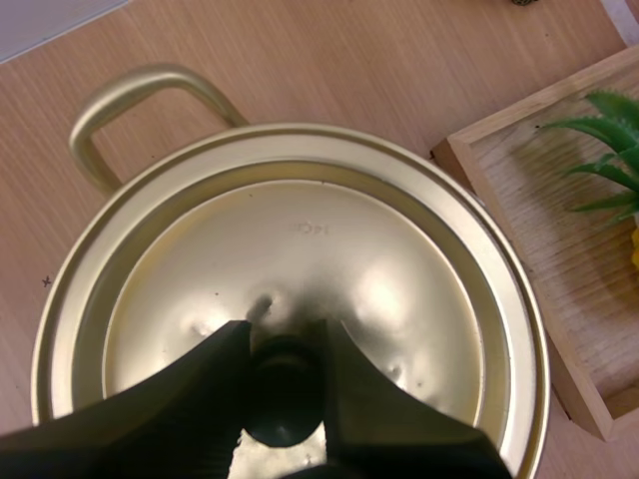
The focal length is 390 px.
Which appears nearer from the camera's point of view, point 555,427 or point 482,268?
point 482,268

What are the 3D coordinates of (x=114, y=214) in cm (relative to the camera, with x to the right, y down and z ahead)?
(-7.2, -0.8, 13.1)

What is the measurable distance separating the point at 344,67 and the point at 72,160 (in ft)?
0.508

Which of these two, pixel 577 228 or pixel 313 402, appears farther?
pixel 577 228

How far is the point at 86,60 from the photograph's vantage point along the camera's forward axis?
0.208m

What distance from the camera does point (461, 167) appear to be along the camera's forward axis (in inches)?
7.33

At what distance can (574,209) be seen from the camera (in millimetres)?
199

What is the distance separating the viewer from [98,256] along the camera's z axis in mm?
131

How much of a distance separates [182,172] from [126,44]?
12.8 cm

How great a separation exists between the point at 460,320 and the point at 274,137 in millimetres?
90

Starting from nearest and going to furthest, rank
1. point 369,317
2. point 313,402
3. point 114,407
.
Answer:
point 114,407
point 313,402
point 369,317

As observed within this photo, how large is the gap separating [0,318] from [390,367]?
0.206 meters

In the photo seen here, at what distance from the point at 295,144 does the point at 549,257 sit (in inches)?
5.87

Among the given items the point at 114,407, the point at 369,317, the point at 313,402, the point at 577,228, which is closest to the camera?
the point at 114,407

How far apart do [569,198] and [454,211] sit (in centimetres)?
10.8

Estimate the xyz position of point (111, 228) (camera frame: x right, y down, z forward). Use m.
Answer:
(-0.073, -0.004, 0.131)

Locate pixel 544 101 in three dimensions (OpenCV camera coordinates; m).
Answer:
(0.105, -0.066, 0.186)

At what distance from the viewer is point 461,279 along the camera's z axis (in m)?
0.136

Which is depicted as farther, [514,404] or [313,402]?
[514,404]

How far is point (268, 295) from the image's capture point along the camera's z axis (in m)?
0.130

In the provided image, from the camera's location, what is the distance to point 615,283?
0.198 m

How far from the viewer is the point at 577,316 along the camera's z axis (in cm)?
19.7

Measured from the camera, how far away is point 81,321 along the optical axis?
0.428 ft
